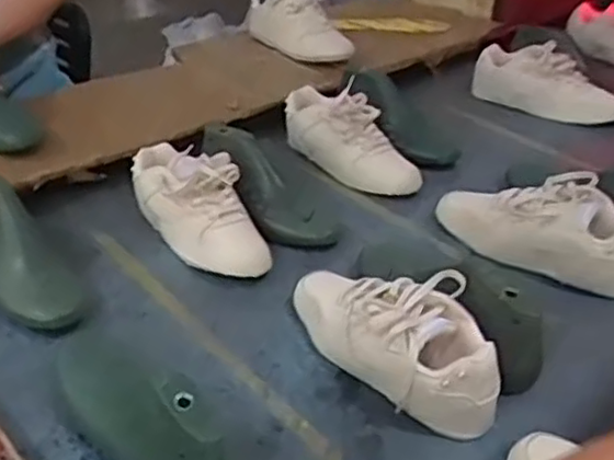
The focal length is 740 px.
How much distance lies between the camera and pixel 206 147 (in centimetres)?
106.7

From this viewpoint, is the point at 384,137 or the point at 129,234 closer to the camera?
the point at 129,234

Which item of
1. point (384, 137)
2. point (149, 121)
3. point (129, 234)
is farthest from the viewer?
point (149, 121)

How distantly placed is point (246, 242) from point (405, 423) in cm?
31.0

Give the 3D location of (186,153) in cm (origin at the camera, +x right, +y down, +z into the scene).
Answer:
(-16.1, -10.2, 98.9)

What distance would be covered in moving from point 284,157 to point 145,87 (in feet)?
0.920

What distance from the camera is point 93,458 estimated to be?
0.655 metres

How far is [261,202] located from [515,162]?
448 mm

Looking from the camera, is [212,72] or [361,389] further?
[212,72]

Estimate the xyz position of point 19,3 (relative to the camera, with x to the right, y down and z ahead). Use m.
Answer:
(-0.529, -0.416, 1.352)

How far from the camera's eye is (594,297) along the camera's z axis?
2.872 ft

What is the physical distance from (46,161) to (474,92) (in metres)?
0.828

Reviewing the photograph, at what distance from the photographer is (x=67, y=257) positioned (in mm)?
876

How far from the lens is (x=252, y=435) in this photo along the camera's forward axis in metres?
0.695

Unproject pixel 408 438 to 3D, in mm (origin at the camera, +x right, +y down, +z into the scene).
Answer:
(95, 195, 693)

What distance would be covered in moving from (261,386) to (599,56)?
1.127m

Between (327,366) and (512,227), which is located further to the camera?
(512,227)

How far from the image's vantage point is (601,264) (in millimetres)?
864

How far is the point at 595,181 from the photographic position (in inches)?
36.52

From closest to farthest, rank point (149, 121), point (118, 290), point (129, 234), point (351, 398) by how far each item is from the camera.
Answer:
point (351, 398)
point (118, 290)
point (129, 234)
point (149, 121)

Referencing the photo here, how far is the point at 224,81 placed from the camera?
4.380 ft

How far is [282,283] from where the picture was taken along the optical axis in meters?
0.899

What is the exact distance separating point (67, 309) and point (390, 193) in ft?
1.723
